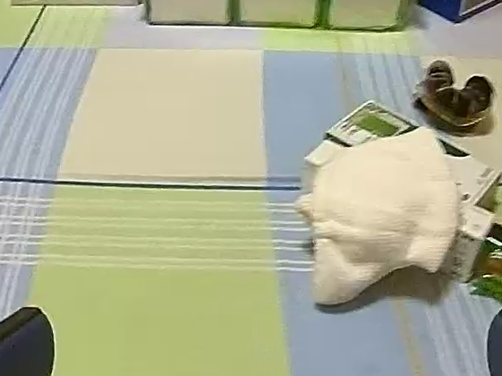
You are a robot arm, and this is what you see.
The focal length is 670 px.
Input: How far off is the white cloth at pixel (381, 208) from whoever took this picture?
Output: Looks like 36.9 centimetres.
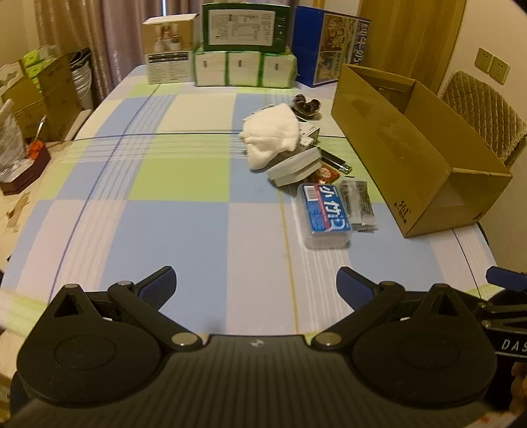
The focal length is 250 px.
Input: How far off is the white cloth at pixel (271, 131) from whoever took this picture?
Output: Looks like 35.1 centimetres.
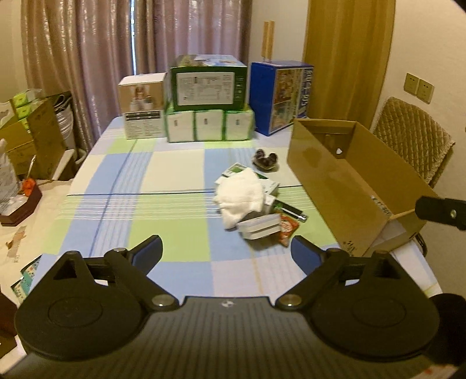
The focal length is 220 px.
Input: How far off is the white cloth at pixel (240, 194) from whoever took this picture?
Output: Looks like 38.7 centimetres.
